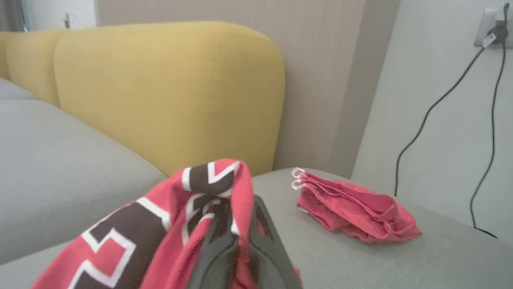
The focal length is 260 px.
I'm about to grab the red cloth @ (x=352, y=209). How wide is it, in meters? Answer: About 0.072 m.
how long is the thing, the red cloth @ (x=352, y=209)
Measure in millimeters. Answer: About 200 mm.
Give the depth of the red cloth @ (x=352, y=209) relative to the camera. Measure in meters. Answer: About 0.356 m.
